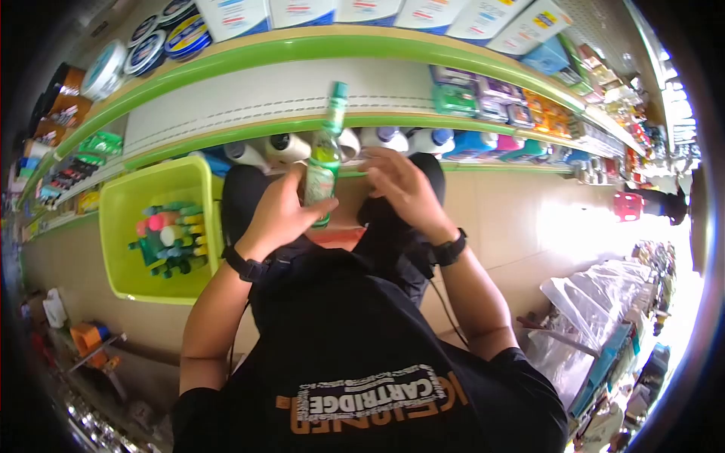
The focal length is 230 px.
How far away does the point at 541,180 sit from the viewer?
1265 mm

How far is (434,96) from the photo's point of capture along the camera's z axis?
496 mm

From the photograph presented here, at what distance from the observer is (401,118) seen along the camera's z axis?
57.1 centimetres

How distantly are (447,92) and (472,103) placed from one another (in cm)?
7.9

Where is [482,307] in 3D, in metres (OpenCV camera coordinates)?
(0.210, 0.141, 0.318)

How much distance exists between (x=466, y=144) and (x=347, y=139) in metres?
0.46

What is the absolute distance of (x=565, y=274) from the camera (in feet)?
5.29

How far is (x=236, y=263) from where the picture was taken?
0.30 m

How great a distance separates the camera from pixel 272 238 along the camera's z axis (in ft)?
1.04

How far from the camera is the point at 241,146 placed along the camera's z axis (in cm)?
63.4

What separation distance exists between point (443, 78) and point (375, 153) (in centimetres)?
31.2

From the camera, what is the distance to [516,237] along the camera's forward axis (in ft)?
3.98

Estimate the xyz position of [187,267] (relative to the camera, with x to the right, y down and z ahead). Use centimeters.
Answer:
(-51.6, 14.3, 56.9)

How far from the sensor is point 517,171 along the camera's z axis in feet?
3.76

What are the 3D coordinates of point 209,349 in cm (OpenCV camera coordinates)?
(-21.0, 18.6, 24.9)
